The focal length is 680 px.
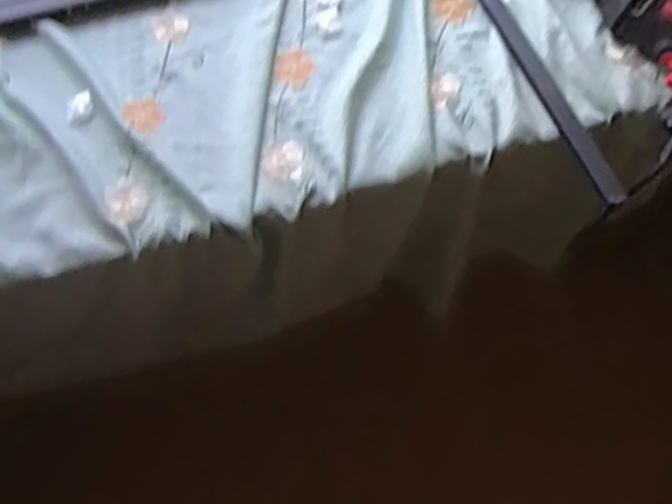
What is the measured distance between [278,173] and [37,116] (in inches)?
13.25

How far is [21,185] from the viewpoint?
0.822m

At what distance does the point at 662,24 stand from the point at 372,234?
457mm

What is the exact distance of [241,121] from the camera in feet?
2.905

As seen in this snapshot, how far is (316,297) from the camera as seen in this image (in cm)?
113.7

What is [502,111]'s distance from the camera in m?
0.905

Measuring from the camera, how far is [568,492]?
1551 mm

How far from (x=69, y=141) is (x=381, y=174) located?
0.408 m

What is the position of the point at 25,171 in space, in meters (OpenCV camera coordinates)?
(-0.399, -0.100, 0.831)

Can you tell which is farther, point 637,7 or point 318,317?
point 318,317

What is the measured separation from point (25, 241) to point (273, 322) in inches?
18.33

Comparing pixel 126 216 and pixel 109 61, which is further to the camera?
pixel 109 61

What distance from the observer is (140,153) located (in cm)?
84.8

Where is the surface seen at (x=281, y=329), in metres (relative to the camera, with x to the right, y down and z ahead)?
(-0.093, 0.121, 1.162)

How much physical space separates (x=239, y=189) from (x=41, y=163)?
262 mm

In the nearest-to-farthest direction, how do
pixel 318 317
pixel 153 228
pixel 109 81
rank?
1. pixel 153 228
2. pixel 109 81
3. pixel 318 317

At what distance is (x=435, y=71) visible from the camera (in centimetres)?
92.8

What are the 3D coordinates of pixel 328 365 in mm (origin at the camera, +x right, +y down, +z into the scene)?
(-20, 183, 1224)

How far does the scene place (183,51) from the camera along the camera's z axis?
92.0cm

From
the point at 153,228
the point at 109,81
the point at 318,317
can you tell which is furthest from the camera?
the point at 318,317

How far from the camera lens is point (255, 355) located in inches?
46.13

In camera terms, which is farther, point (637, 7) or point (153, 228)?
point (637, 7)

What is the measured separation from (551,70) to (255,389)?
0.686 m
